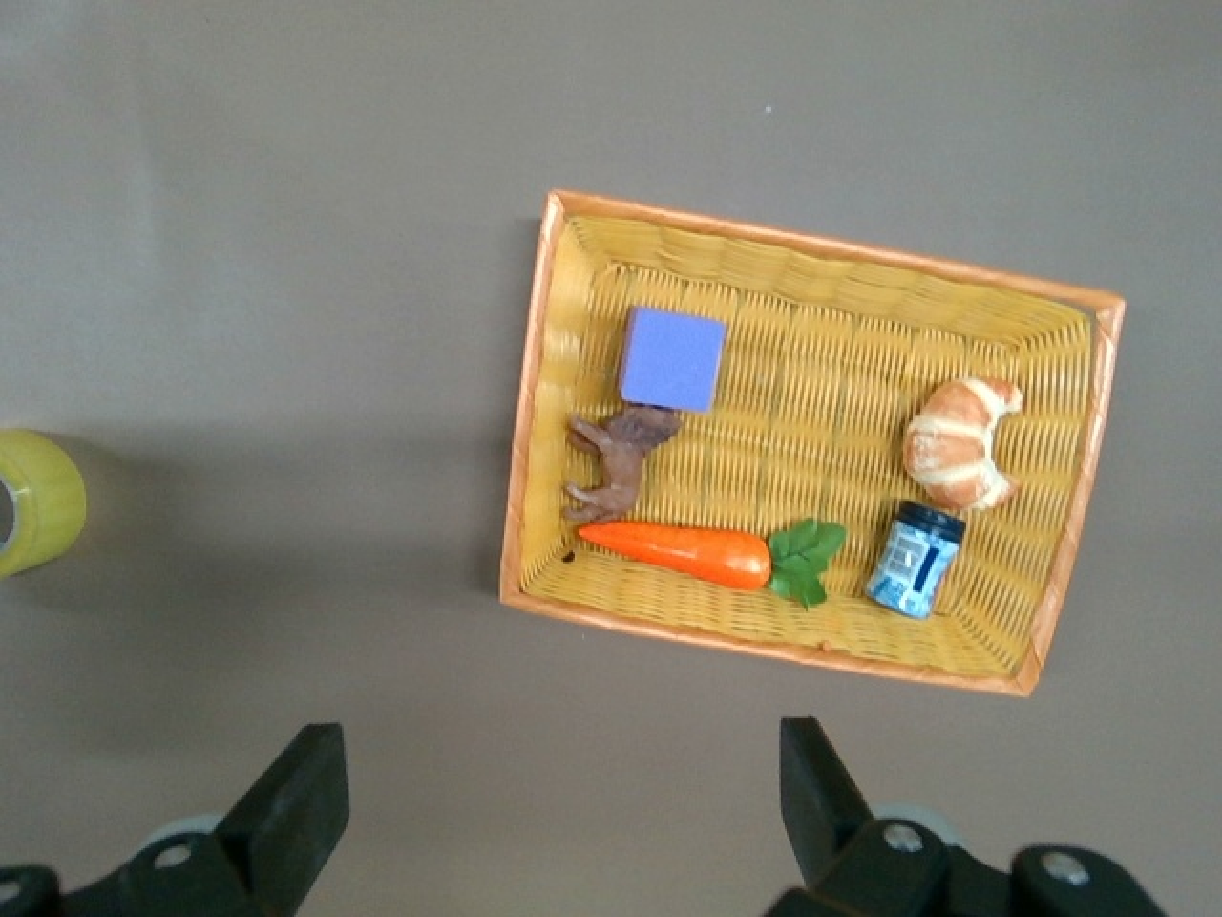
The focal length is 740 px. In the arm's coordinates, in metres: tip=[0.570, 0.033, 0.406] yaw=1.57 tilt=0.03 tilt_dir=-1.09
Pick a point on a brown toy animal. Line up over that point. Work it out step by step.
Brown toy animal: at (638, 428)
Where the gripper would land: (610, 475)
Error right in the picture ≈ 0.021 m
Error up in the picture ≈ 0.034 m
Picture right, in the arm's axes = (cos(yaw), sin(yaw)) = (cos(1.57), sin(1.57)) = (0.001, 1.000)
Picture up, in the arm's axes = (-sin(yaw), cos(yaw)) = (-1.000, 0.001)
Move = error right * picture right + error up * picture up = 0.021 * (0.001, 1.000) + 0.034 * (-1.000, 0.001) = (-0.034, 0.021) m
New position = tip + move = (0.570, 0.033) + (-0.034, 0.021) = (0.536, 0.054) m
Distance to move = sqrt((-0.034)^2 + 0.021^2) = 0.040 m
Lined up already (within 0.02 m)? 0.040 >= 0.02, so no
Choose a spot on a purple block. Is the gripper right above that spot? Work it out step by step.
Purple block: at (673, 352)
Where the gripper would land: (610, 475)
Error right in the picture ≈ 0.043 m
Error up in the picture ≈ 0.087 m
Picture right, in the arm's axes = (cos(yaw), sin(yaw)) = (cos(1.57), sin(1.57)) = (0.001, 1.000)
Picture up, in the arm's axes = (-sin(yaw), cos(yaw)) = (-1.000, 0.001)
Move = error right * picture right + error up * picture up = 0.043 * (0.001, 1.000) + 0.087 * (-1.000, 0.001) = (-0.087, 0.043) m
New position = tip + move = (0.570, 0.033) + (-0.087, 0.043) = (0.483, 0.076) m
Distance to move = sqrt((-0.087)^2 + 0.043^2) = 0.097 m
Lined up (within 0.02 m)? 0.097 >= 0.02, so no
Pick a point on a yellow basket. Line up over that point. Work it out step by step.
Yellow basket: at (846, 333)
Where the gripper would land: (610, 475)
Error right in the picture ≈ 0.175 m
Error up in the picture ≈ 0.101 m
Picture right, in the arm's axes = (cos(yaw), sin(yaw)) = (cos(1.57), sin(1.57)) = (0.001, 1.000)
Picture up, in the arm's axes = (-sin(yaw), cos(yaw)) = (-1.000, 0.001)
Move = error right * picture right + error up * picture up = 0.175 * (0.001, 1.000) + 0.101 * (-1.000, 0.001) = (-0.101, 0.175) m
New position = tip + move = (0.570, 0.033) + (-0.101, 0.175) = (0.469, 0.208) m
Distance to move = sqrt((-0.101)^2 + 0.175^2) = 0.202 m
Lined up already (within 0.02 m)? 0.202 >= 0.02, so no
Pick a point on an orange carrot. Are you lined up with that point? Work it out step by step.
Orange carrot: at (718, 554)
Where the gripper would land: (610, 475)
Error right in the picture ≈ 0.079 m
Error up in the picture ≈ -0.059 m
Picture right, in the arm's axes = (cos(yaw), sin(yaw)) = (cos(1.57), sin(1.57)) = (0.001, 1.000)
Picture up, in the arm's axes = (-sin(yaw), cos(yaw)) = (-1.000, 0.001)
Move = error right * picture right + error up * picture up = 0.079 * (0.001, 1.000) + (-0.059) * (-1.000, 0.001) = (0.059, 0.079) m
New position = tip + move = (0.570, 0.033) + (0.059, 0.079) = (0.629, 0.112) m
Distance to move = sqrt(0.059^2 + 0.079^2) = 0.099 m
Lined up (within 0.02 m)? 0.099 >= 0.02, so no
